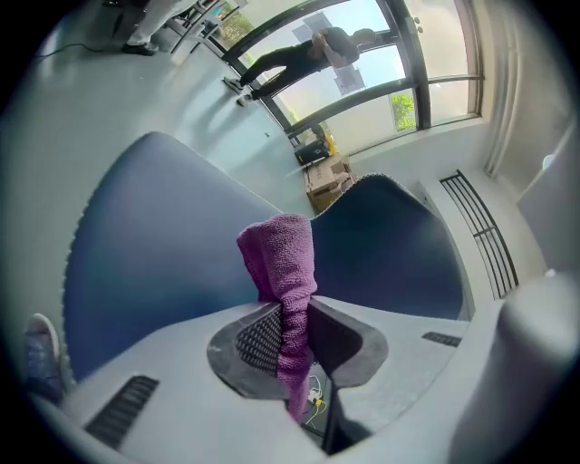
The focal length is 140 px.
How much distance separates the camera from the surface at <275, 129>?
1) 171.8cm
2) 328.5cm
1) 171.8cm
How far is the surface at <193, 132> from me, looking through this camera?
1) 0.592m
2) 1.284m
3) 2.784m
1) 0.592m
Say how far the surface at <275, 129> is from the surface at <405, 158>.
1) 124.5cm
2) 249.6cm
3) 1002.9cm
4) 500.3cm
2) 249.6cm
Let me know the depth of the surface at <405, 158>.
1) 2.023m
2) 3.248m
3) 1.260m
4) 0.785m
1) 2.023m
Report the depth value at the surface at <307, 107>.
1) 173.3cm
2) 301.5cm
1) 173.3cm
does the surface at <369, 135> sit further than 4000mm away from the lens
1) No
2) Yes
1) No
